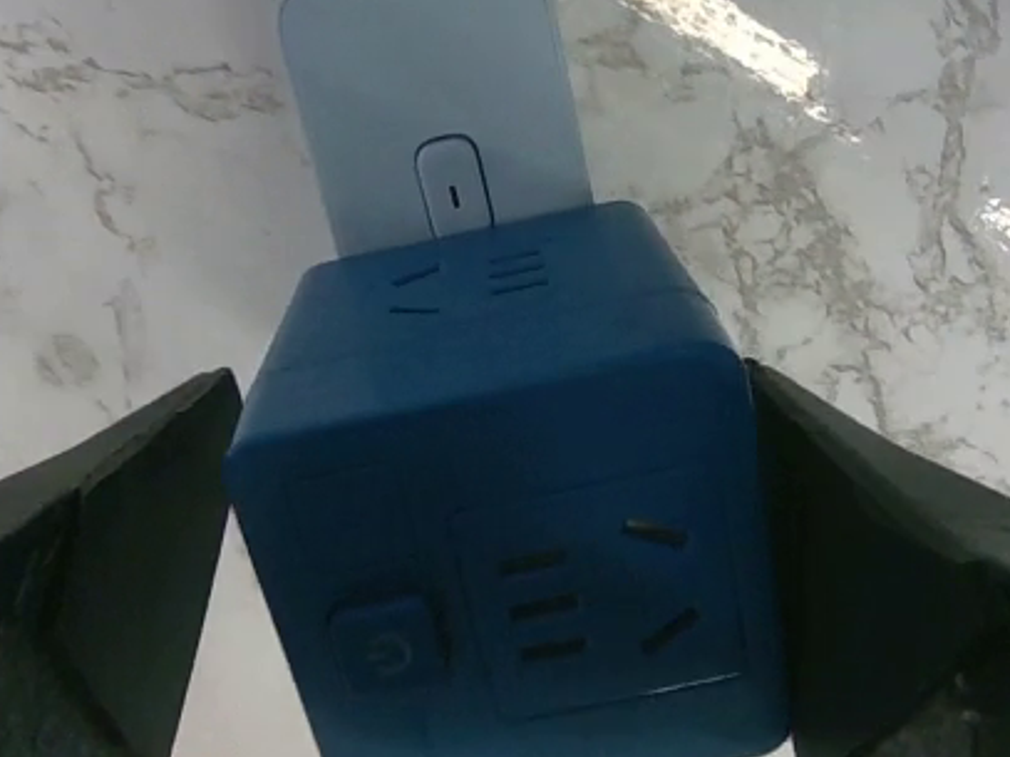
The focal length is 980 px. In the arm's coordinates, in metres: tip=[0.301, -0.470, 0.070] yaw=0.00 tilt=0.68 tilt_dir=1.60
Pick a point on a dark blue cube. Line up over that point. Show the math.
Dark blue cube: pixel (433, 390)
Where the gripper would land: (482, 391)
Gap right in the image ~ -0.004 m
Gap up in the image ~ 0.014 m
Image right, in the arm's axes = (cos(yaw), sin(yaw)) = (cos(0.00), sin(0.00)) = (1.000, 0.000)
Image up, in the arm's axes = (-sin(yaw), cos(yaw)) = (0.000, 1.000)
Move = gap right * image right + gap up * image up = -0.004 * (1.000, 0.000) + 0.014 * (0.000, 1.000) = (-0.004, 0.014) m
Target = tip + move = (0.301, -0.470) + (-0.004, 0.014) = (0.297, -0.456) m
Length of the move = sqrt((-0.004)**2 + 0.014**2) = 0.015 m
Lined up before moving (within 0.02 m)? 0.015 < 0.02, so yes
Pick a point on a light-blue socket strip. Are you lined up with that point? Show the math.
Light-blue socket strip: pixel (408, 70)
Where the gripper would land: (482, 391)
Gap right in the image ~ -0.011 m
Gap up in the image ~ 0.048 m
Image right, in the arm's axes = (cos(yaw), sin(yaw)) = (cos(0.00), sin(0.00)) = (1.000, 0.000)
Image up, in the arm's axes = (-sin(yaw), cos(yaw)) = (0.000, 1.000)
Move = gap right * image right + gap up * image up = -0.011 * (1.000, 0.000) + 0.048 * (0.000, 1.000) = (-0.011, 0.048) m
Target = tip + move = (0.301, -0.470) + (-0.011, 0.048) = (0.290, -0.422) m
Length of the move = sqrt((-0.011)**2 + 0.048**2) = 0.049 m
Lined up (within 0.02 m)? 0.049 >= 0.02, so no
